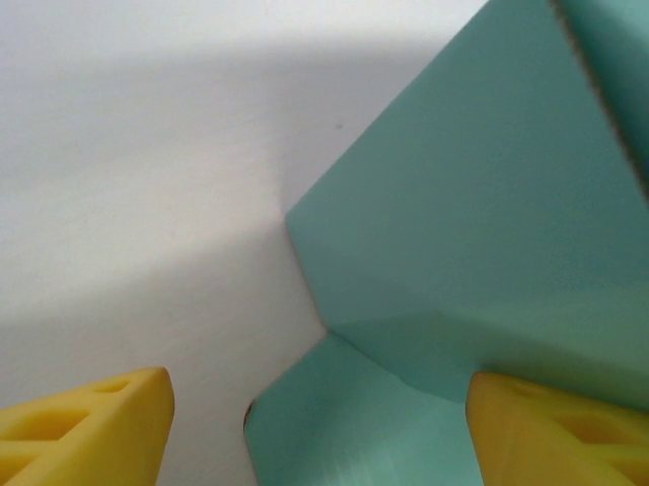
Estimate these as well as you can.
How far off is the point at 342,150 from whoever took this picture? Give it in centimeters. The depth is 15.5 cm.
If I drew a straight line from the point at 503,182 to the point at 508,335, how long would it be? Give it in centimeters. Best guess: 3.1 cm.
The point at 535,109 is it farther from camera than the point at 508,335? no
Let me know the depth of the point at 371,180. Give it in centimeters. Looks like 8.9 cm.
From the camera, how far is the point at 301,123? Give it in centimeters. Its depth is about 15.1 cm.
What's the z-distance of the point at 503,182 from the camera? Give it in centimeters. It's 6.1 cm away.
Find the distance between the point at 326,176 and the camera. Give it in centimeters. Somewhere near 10.7 cm.
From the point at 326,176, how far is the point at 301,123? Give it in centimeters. About 5.3 cm.
